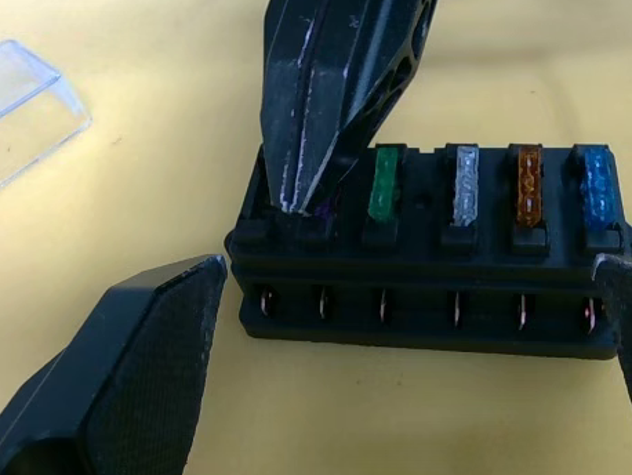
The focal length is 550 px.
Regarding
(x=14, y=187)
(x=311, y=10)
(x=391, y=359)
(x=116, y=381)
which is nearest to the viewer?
(x=116, y=381)

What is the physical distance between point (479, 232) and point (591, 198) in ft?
0.082

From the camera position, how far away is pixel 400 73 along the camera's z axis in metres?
0.109

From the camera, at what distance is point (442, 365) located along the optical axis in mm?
130

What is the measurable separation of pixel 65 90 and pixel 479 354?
0.175m

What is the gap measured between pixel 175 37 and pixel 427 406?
17.2 cm

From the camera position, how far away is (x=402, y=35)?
3.88 inches

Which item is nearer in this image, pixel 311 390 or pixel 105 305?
pixel 105 305

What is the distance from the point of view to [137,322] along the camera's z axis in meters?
0.072

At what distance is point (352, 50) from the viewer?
0.313ft

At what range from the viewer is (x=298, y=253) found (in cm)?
12.2

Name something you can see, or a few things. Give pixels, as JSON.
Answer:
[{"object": "purple fuse", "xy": [322, 210]}]

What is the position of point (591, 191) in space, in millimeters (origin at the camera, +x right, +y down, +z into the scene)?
(60, -10, 113)

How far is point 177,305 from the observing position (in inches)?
3.22

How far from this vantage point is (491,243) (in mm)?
116

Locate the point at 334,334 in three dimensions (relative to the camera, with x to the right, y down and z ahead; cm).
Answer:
(0.5, 2.4, 13.4)

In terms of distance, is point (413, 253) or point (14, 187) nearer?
point (413, 253)

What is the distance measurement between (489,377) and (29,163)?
0.164m
